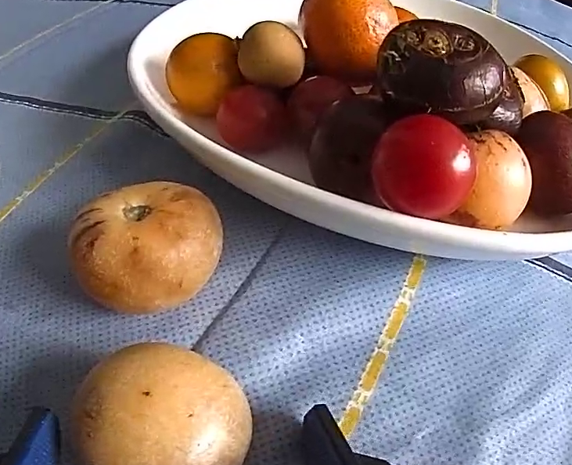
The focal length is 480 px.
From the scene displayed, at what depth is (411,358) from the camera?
14.3 centimetres

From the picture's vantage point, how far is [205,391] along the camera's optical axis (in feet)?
0.345

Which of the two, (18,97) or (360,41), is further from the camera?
(18,97)

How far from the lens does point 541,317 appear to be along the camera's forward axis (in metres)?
0.157

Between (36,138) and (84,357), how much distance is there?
13.7cm

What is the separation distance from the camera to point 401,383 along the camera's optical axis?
0.137 metres

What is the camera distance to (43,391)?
125 mm

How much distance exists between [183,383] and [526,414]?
0.106m

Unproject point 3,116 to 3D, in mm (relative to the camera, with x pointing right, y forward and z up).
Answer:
(-158, 238, 72)

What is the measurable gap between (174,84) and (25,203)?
0.082m

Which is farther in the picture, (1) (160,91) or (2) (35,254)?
(1) (160,91)

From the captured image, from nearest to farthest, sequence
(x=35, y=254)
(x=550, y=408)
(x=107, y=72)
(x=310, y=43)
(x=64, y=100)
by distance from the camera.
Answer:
(x=550, y=408), (x=35, y=254), (x=310, y=43), (x=64, y=100), (x=107, y=72)

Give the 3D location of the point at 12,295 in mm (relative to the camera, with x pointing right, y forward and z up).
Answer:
(-95, 149, -21)

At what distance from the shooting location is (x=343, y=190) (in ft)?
0.517

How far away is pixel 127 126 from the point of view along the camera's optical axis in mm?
222

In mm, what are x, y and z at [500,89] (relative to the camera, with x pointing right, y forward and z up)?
(69, 136, 45)

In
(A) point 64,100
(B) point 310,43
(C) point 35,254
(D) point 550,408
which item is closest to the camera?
(D) point 550,408

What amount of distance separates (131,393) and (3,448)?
0.178 feet

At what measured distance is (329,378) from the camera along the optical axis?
0.447 feet

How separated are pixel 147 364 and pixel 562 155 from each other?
0.532 ft

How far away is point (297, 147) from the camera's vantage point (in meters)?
0.192

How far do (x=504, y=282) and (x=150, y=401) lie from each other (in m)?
0.134

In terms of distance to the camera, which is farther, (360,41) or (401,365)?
(360,41)
